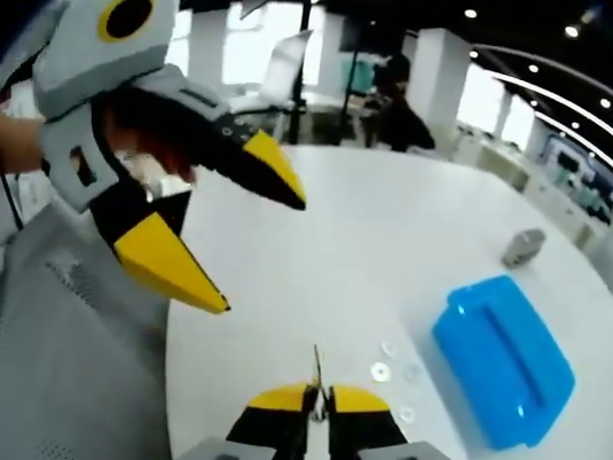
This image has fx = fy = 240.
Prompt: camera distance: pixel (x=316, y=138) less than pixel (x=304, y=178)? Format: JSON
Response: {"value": false}

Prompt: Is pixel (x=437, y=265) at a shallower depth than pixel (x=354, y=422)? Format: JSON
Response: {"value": false}

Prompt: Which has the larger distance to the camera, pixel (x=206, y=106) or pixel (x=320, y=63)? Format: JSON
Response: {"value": "pixel (x=320, y=63)"}

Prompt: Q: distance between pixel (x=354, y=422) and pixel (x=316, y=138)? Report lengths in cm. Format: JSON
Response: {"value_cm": 270}

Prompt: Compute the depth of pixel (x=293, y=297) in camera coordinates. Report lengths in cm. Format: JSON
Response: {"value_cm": 24}

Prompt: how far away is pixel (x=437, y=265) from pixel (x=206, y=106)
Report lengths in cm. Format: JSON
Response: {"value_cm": 32}

